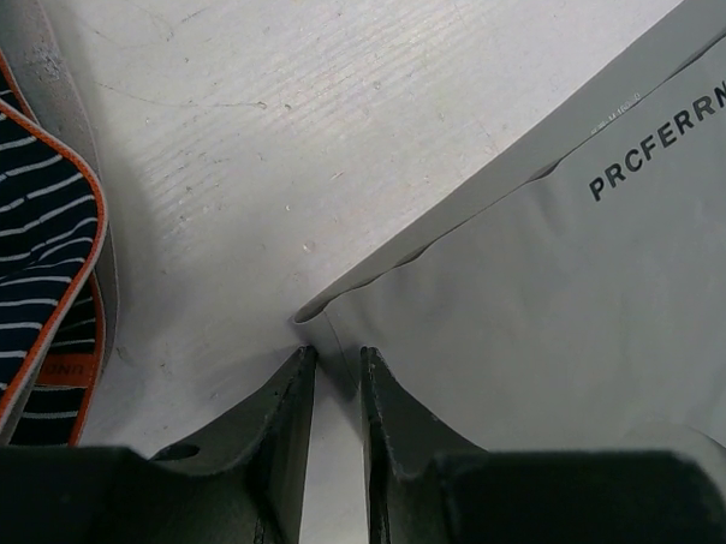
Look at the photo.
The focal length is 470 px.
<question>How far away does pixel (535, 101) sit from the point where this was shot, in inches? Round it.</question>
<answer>6 in.</answer>
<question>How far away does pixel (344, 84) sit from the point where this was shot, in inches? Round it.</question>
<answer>5 in.</answer>
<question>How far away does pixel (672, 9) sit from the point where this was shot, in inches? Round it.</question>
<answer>6 in.</answer>
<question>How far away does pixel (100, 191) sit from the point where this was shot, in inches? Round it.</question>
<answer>4 in.</answer>
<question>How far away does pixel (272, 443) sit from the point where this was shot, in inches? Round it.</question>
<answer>3 in.</answer>
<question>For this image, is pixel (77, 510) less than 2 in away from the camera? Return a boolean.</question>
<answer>True</answer>
